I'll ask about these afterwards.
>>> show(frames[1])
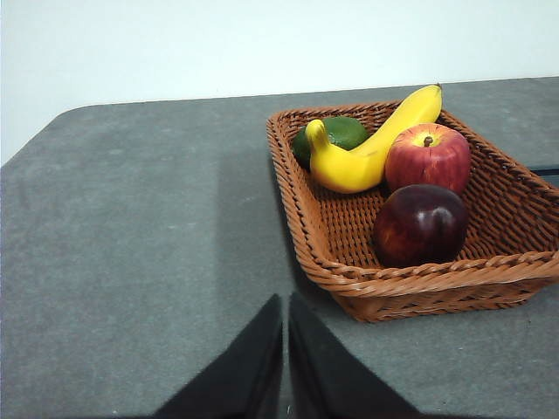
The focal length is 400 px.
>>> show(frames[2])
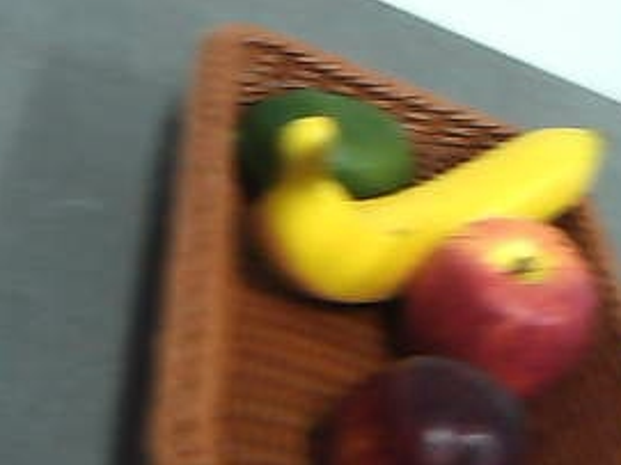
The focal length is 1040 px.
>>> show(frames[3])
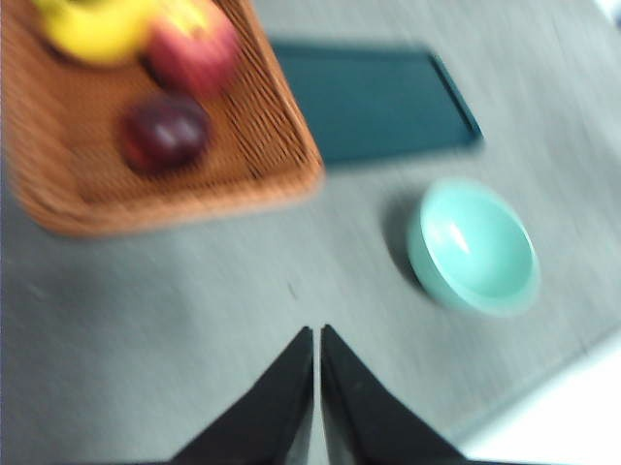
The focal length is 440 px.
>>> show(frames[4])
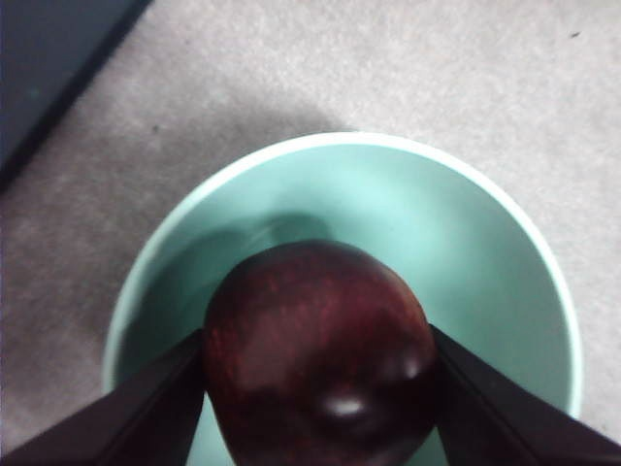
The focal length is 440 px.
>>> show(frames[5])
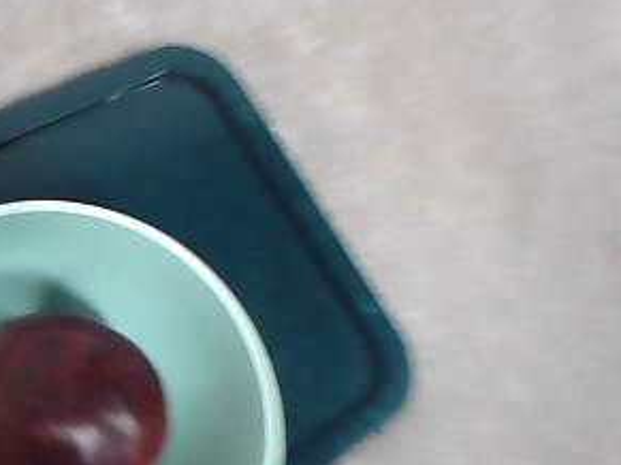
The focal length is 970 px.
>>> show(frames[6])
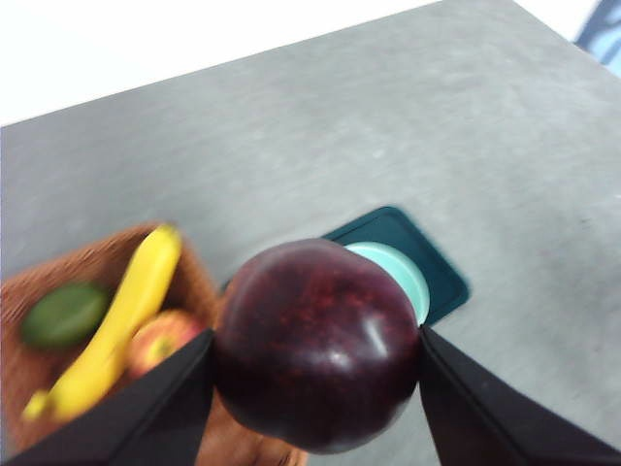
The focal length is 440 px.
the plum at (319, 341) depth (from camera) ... 0.099 meters.
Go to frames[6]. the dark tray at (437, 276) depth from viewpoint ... 0.549 meters.
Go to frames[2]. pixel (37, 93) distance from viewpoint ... 0.478 meters.
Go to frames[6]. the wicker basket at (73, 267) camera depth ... 0.431 meters.
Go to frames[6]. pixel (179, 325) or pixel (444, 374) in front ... Pixel (444, 374).
